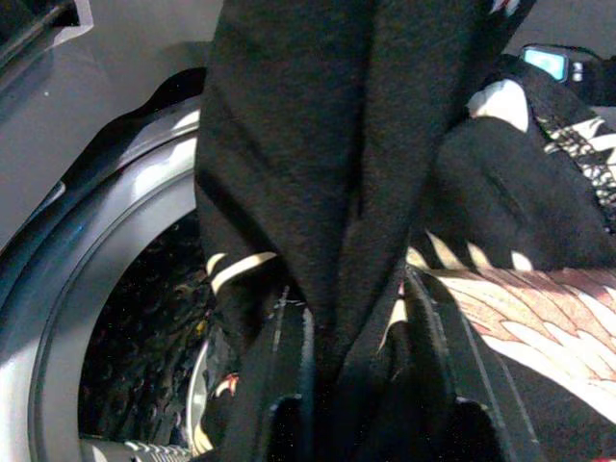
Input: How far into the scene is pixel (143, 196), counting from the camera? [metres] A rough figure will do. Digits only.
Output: 0.32
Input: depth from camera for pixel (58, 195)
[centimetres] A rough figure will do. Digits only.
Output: 26
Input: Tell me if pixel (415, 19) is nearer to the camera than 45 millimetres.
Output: No.
